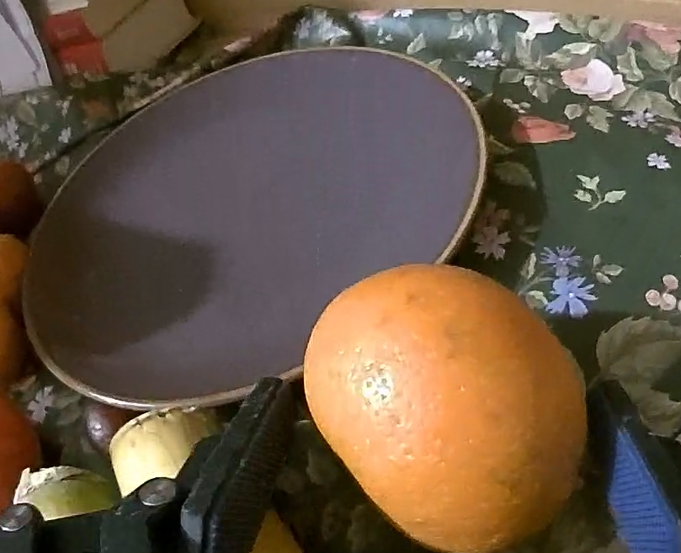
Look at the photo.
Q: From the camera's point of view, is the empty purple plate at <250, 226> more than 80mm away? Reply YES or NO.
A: YES
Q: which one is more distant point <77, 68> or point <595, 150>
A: Depth comparison of point <77, 68> and point <595, 150>: the farther is point <77, 68>.
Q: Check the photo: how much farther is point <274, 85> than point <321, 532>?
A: Along the optical axis, point <274, 85> lies beyond point <321, 532> by 130mm.
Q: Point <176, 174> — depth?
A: The distance from the camera to point <176, 174> comes out to 232mm.
